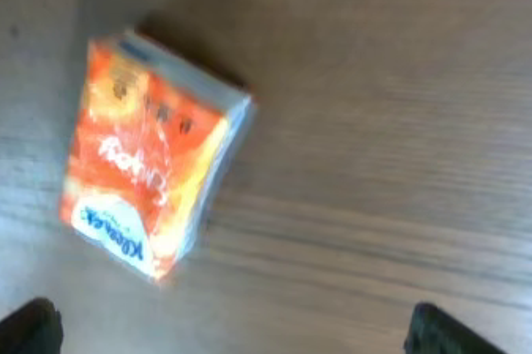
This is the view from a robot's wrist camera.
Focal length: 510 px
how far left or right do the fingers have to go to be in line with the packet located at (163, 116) From here, 21 millimeters to the left.
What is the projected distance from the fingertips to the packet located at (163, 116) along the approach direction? The packet located at (163, 116): 72 millimeters.
